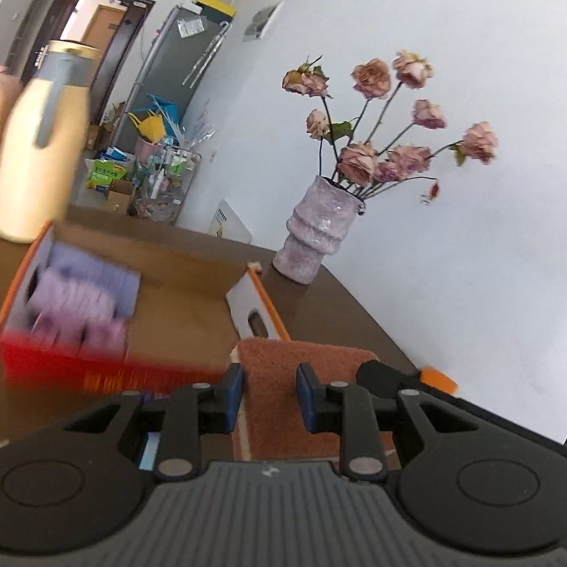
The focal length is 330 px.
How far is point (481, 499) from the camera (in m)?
0.040
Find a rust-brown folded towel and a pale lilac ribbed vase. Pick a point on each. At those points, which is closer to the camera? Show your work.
Rust-brown folded towel: pixel (271, 385), depth ≈ 13.5 cm
Pale lilac ribbed vase: pixel (317, 231), depth ≈ 70.5 cm
Compare the depths: 13.5 < 70.5
Answer: rust-brown folded towel
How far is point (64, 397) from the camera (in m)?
0.264
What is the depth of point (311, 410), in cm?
10.0
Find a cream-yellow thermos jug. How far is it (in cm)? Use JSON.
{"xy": [38, 153], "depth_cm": 34.1}
